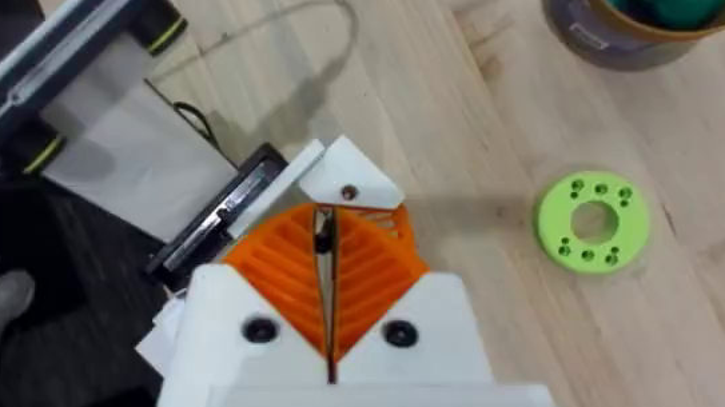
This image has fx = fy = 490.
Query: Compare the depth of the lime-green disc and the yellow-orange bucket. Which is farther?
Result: The lime-green disc
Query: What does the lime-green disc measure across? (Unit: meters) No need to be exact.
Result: Around 0.09 m
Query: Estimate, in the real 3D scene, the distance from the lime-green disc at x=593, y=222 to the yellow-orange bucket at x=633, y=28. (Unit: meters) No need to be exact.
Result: Around 0.17 m
